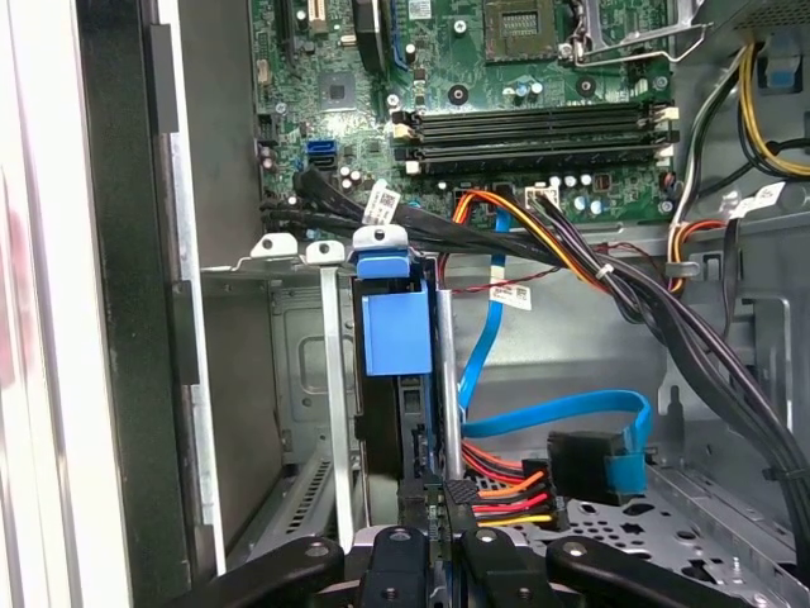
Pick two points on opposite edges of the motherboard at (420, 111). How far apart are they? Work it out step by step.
Real size ≈ 23.6 cm
Opposite edges: (257, 111), (668, 111)
Size in pixels = 668 − 257 = 411 px
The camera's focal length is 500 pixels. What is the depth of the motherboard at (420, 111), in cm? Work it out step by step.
Distance from the camera = focal length × real size ÷ size in pixels = 500 × 23.6 ÷ 411 = 28.7 cm
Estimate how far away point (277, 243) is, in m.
0.161
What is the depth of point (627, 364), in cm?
32.0
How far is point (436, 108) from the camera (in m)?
0.297
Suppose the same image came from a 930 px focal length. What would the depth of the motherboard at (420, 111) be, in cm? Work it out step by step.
Distance from the camera = focal length × real size ÷ size in pixels = 930 × 23.6 ÷ 411 = 53.4 cm
